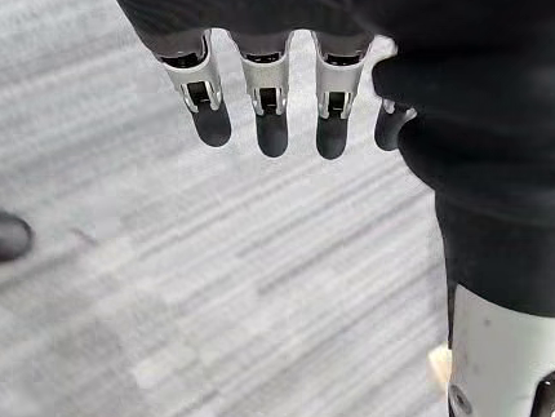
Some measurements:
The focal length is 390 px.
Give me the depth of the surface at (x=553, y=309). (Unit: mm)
63 millimeters
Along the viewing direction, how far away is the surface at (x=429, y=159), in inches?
2.6 inches
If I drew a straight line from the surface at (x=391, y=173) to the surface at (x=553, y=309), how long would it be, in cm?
64.2 centimeters
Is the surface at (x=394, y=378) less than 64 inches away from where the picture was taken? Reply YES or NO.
YES
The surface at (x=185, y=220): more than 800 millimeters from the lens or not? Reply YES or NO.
NO
